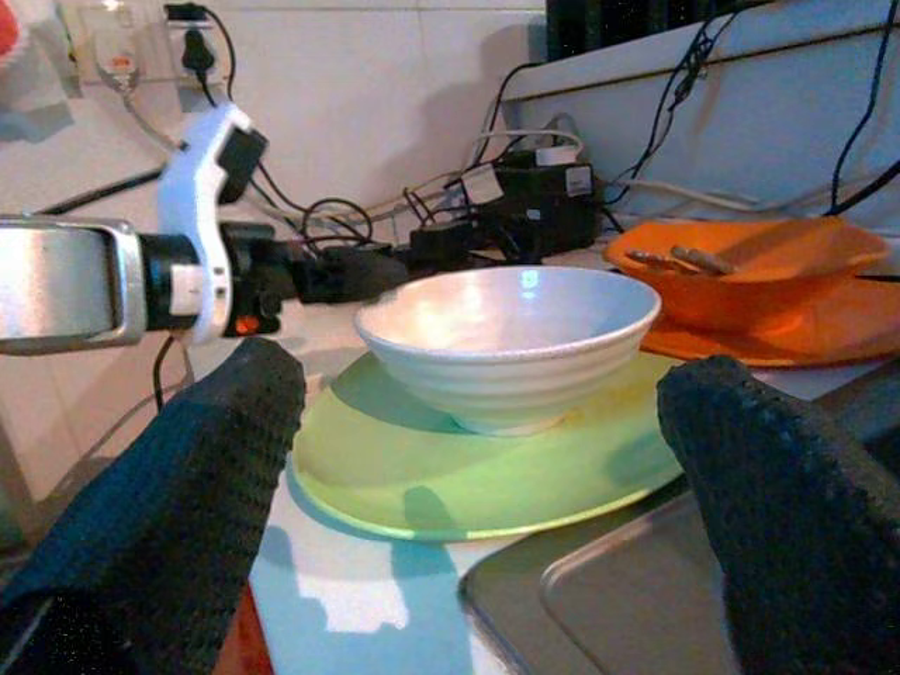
**will need to grip the white bowl at pixel x=454, y=331, how wide is it
[m] Leave out the unit.**
0.12

**Of the two, the white bowl at pixel x=454, y=331 and the green plate, which is closest to the camera?**
green plate

**Camera distance of the orange bowl at pixel x=764, y=256? [m] Leave out the unit.**
0.45

